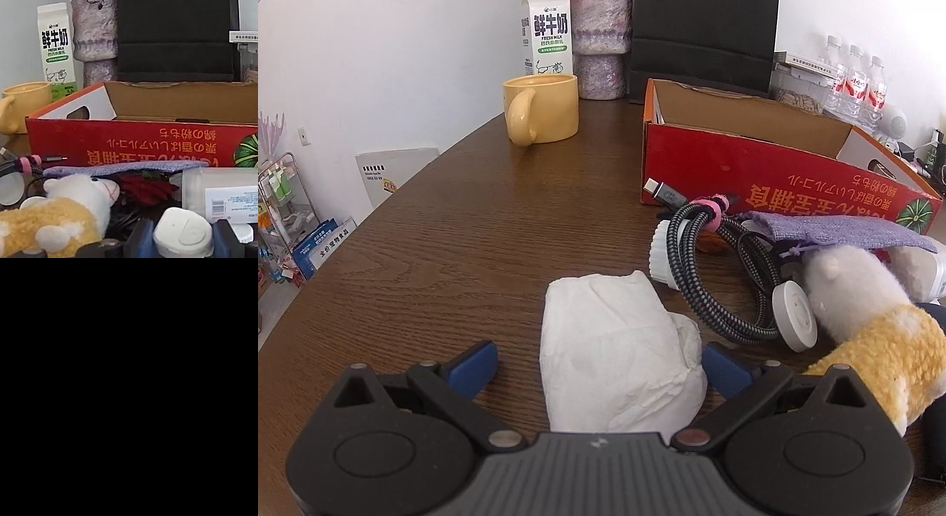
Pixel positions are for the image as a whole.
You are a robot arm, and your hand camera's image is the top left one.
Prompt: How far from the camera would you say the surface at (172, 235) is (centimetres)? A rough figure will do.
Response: 12 centimeters

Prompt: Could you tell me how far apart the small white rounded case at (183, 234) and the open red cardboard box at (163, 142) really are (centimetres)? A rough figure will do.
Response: 25 centimeters

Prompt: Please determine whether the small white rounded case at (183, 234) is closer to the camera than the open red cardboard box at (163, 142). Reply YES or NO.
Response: YES

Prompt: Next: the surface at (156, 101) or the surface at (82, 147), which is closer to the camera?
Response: the surface at (82, 147)

